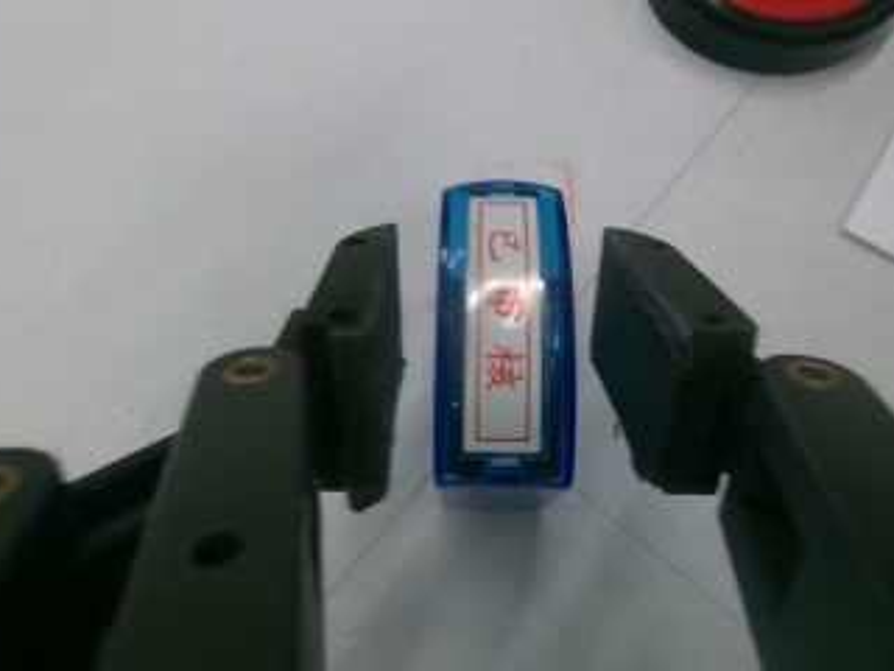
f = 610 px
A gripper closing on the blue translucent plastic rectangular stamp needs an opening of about 2 cm.
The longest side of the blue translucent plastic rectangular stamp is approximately 5 cm.
